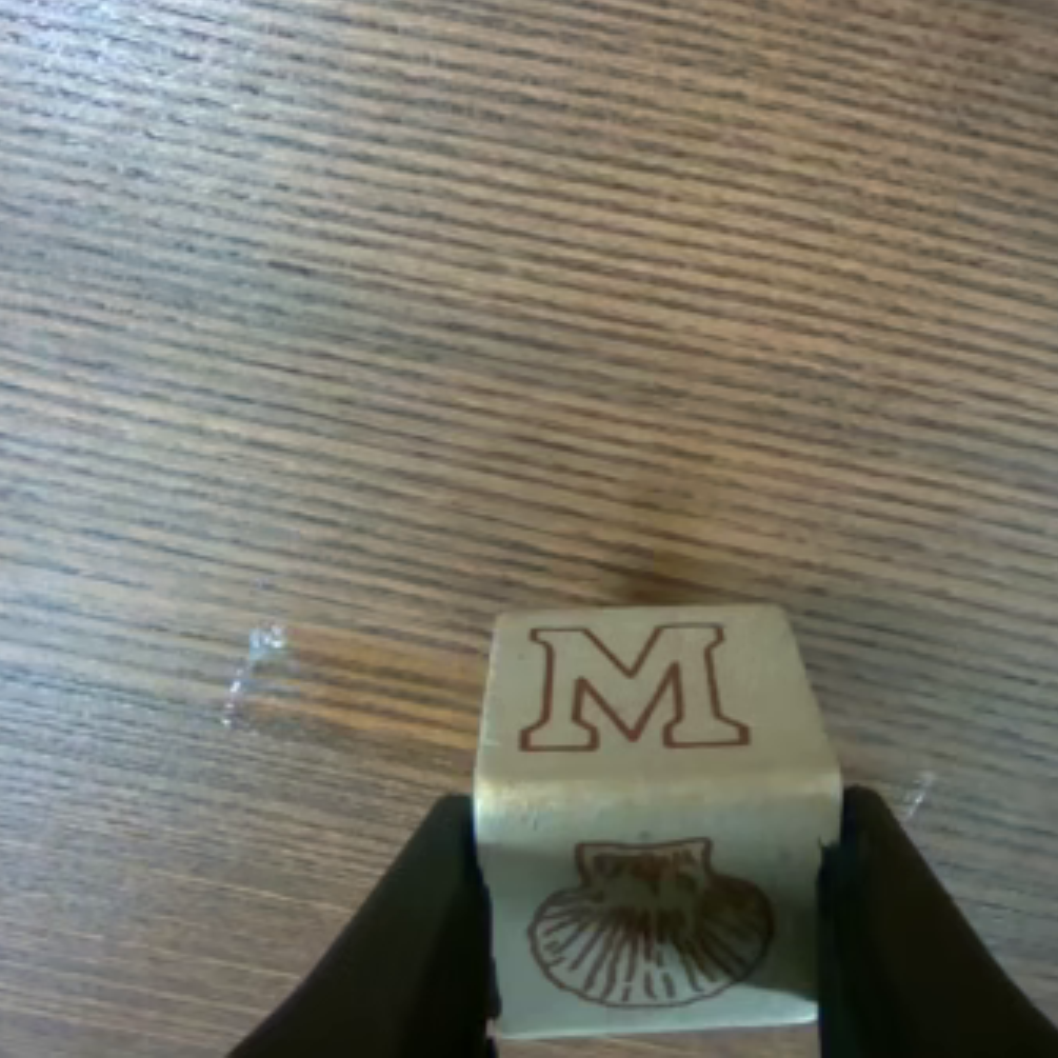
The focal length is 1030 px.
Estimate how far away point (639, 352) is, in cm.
11.8
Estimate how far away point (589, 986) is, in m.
0.09
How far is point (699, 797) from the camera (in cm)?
8.8
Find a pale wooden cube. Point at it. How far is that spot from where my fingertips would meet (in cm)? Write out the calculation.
Where the fingertips would meet: pixel (649, 855), depth ≈ 9.5 cm
Pale wooden cube: pixel (658, 791), depth ≈ 8.8 cm
Ahead = object depth - fingertip depth = 8.8 - 9.5 = -0.7 cm
Right of the fingertips ≈ 0.1 cm
Down from the fingertips ≈ -0.8 cm
Total distance = √(ahead² + right² + down²) = √((-0.7)² + 0.1² + (-0.8)²) = 1.1 cm
